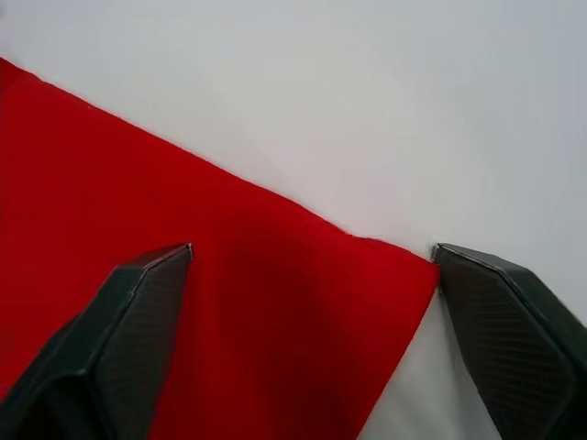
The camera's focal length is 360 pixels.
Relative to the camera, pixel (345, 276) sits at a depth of 0.092m.
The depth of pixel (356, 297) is 0.090m.
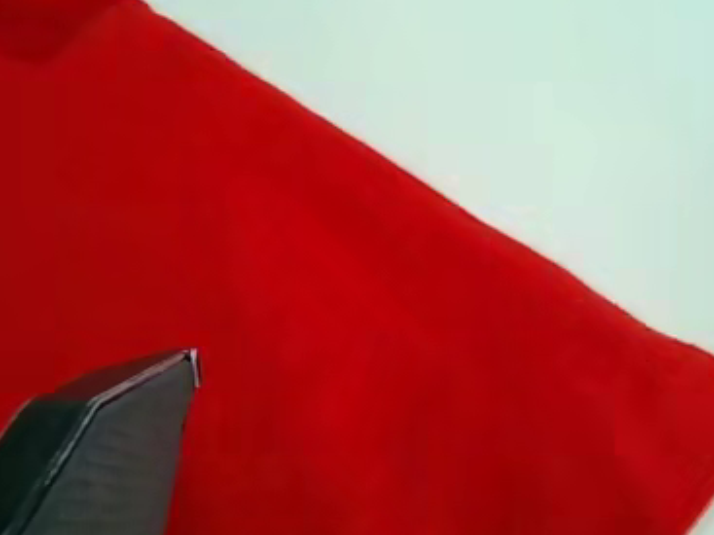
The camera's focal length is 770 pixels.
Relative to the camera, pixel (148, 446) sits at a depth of 0.085m.
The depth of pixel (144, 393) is 0.085m.
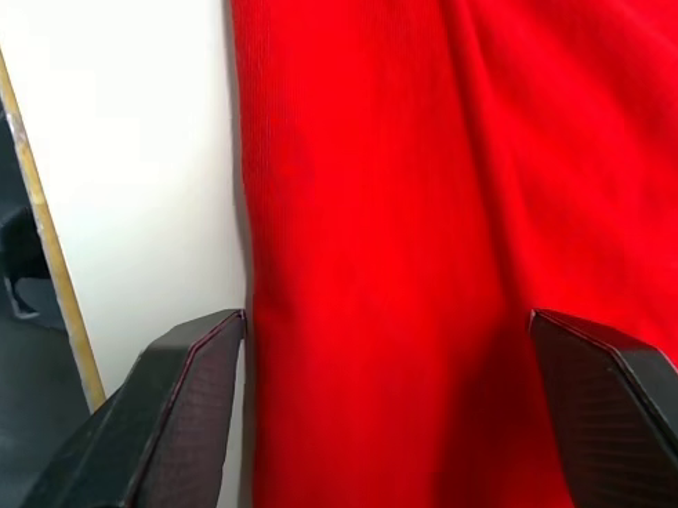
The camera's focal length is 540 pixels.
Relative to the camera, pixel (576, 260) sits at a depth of 0.107m.
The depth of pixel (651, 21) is 0.127m.
